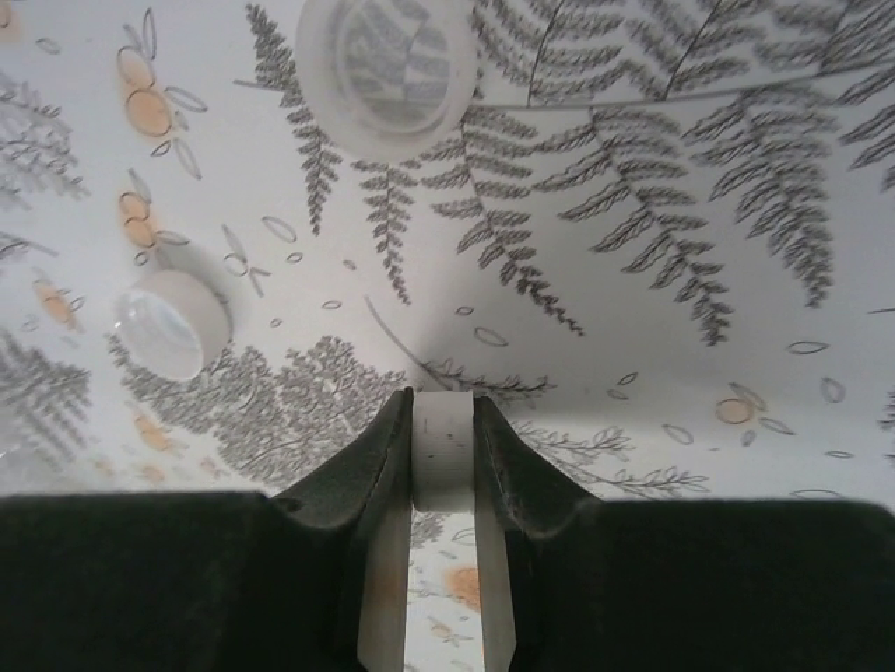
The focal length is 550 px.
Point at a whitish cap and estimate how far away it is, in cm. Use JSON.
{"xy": [445, 454], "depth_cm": 12.9}
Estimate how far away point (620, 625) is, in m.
0.03
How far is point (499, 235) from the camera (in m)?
0.12
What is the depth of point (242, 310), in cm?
15.9
